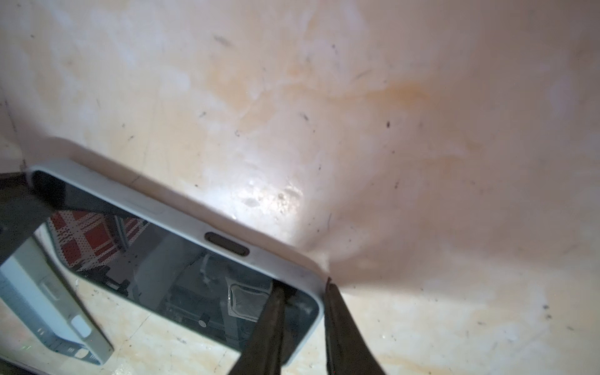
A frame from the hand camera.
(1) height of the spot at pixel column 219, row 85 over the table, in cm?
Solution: About 0.0 cm.
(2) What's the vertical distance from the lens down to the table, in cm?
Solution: About 7.1 cm.
